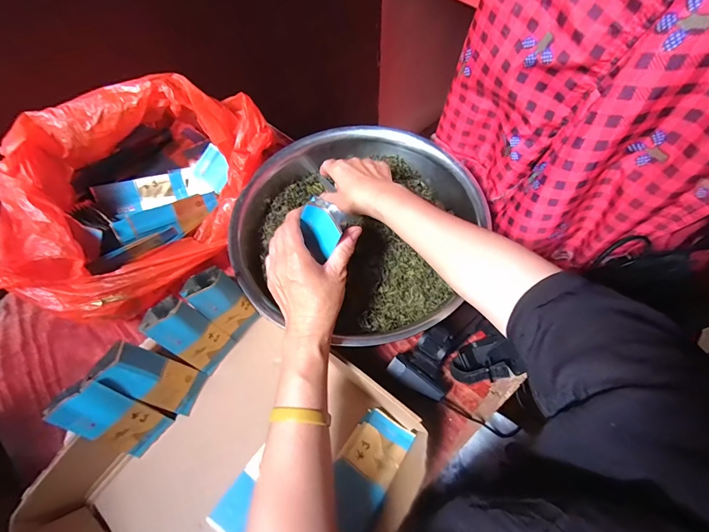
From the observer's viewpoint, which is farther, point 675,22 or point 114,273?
point 114,273

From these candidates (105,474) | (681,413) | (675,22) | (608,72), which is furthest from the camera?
(105,474)

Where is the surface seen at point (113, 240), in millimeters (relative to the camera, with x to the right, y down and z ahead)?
(-338, -35, 503)

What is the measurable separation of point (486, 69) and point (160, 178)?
18.85 inches

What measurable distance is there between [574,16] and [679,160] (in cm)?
15.4

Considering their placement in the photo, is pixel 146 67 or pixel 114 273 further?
pixel 146 67

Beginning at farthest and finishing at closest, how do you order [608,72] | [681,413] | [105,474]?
[105,474] > [608,72] > [681,413]

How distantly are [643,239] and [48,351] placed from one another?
799 mm

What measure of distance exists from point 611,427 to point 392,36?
1.272m

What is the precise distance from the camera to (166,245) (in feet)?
1.699

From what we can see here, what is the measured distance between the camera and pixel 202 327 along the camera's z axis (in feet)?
1.449

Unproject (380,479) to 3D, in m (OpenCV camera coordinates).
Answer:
(0.028, 0.236, 0.395)

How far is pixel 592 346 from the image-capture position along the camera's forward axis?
26.3cm

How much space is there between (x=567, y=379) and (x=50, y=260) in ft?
1.878

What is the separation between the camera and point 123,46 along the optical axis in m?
0.629

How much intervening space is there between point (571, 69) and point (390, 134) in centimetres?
24.9

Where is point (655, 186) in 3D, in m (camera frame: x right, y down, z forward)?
(0.278, -0.073, 0.330)

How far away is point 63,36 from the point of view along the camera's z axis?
56.9 cm

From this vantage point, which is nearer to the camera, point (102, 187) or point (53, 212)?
point (53, 212)

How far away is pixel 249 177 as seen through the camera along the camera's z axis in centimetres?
50.6

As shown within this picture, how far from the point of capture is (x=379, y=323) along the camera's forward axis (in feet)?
1.459

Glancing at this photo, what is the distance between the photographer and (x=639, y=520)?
0.216 metres

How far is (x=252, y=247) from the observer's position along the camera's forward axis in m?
0.499
